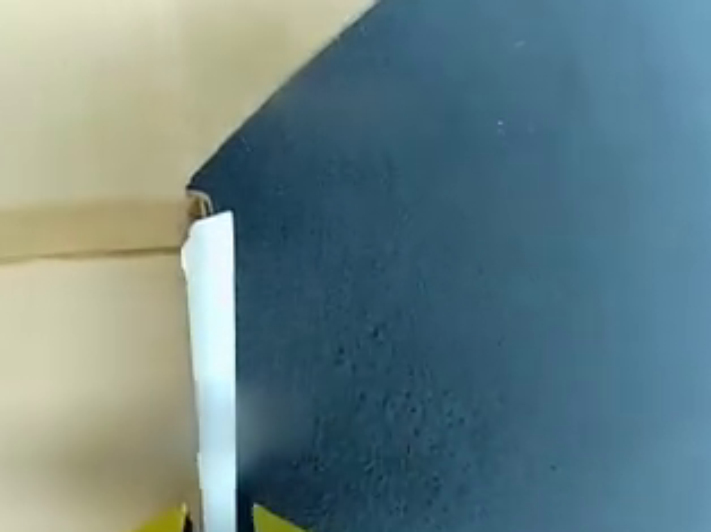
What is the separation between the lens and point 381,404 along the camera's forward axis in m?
0.111

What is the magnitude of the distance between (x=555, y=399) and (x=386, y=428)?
0.174 feet

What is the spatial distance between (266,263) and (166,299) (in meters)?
0.024

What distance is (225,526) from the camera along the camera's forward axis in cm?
8.8

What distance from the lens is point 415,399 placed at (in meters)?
0.114

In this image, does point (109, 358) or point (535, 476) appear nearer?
point (109, 358)

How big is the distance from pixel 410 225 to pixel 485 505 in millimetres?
78

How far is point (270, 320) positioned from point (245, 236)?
0.020 m

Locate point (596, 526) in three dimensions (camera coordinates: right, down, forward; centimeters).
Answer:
(8.9, 8.0, 13.0)

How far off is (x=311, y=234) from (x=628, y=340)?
0.347 ft

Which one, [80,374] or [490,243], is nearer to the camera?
[80,374]

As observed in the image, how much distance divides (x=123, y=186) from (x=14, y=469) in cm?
7.6

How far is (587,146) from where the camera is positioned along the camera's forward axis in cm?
13.4

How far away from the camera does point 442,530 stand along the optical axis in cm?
11.5

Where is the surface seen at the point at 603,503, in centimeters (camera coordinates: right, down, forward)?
(8.9, 7.2, 13.1)

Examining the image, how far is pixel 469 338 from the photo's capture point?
118mm

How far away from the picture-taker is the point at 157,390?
0.319 ft

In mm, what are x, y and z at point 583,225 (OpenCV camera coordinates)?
(69, -14, 131)

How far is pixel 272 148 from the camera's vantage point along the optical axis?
0.108m

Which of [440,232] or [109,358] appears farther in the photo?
[440,232]

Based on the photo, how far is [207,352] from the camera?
88 millimetres
